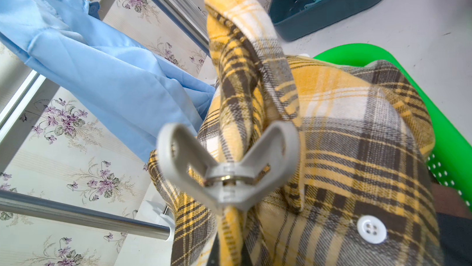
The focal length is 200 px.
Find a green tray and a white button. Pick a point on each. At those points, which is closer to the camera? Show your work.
Green tray: pixel (457, 167), depth ~ 14.3 cm
White button: pixel (372, 230), depth ~ 10.4 cm
Comparison: 10.4 < 14.3
Closer: white button
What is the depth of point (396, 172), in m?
0.12
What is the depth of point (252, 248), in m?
0.09
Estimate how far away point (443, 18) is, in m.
0.28
